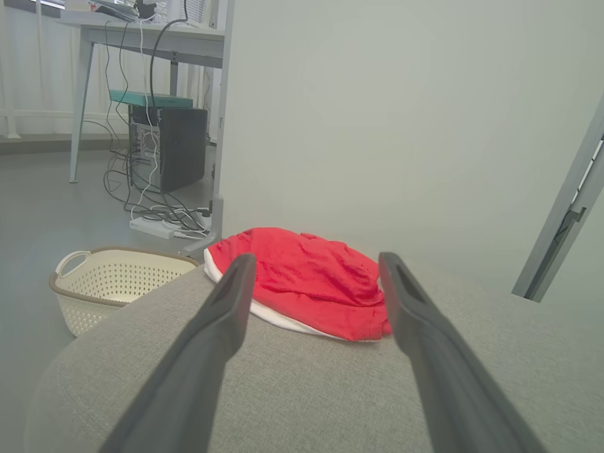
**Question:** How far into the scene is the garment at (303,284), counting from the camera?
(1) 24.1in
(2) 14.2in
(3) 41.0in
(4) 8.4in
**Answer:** 2

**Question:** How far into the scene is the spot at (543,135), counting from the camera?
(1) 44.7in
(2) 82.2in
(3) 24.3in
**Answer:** 3

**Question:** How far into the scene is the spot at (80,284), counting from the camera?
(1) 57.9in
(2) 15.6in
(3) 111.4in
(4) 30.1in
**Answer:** 4

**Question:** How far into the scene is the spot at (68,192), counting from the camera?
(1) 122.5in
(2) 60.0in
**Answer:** 2

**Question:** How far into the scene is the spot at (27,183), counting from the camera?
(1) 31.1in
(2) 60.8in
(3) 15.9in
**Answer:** 2

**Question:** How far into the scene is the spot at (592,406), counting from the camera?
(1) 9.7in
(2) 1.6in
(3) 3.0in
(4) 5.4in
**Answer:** 1

